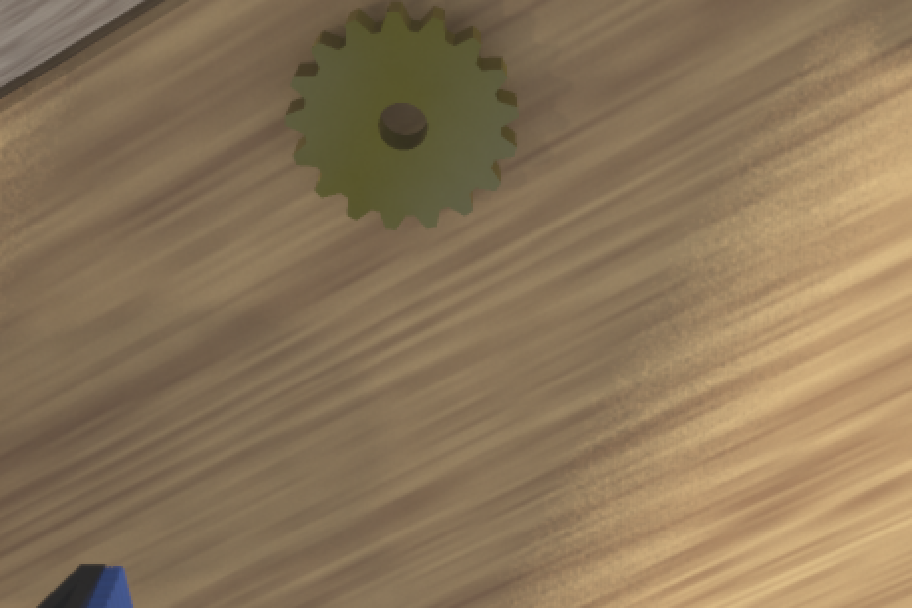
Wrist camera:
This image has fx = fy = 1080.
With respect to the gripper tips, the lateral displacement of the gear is 2.9 cm to the left.
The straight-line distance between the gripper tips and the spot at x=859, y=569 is 18.8 cm.
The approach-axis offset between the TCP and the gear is 11.3 cm.
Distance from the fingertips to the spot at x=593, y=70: 12.3 cm.
